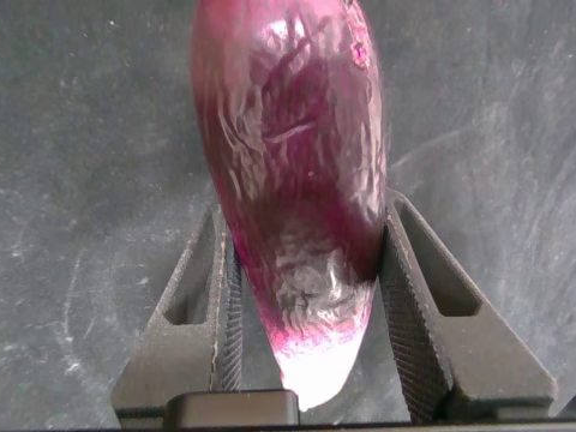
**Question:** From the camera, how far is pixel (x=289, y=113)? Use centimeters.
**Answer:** ~7.7 centimeters

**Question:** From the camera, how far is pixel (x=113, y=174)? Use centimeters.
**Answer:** ~12.2 centimeters

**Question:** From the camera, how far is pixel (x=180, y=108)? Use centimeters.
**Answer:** ~12.8 centimeters

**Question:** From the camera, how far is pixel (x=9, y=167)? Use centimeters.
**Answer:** ~10.6 centimeters

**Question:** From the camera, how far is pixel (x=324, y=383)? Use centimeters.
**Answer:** ~13.3 centimeters

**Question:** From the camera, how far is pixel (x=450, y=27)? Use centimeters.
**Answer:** ~19.1 centimeters

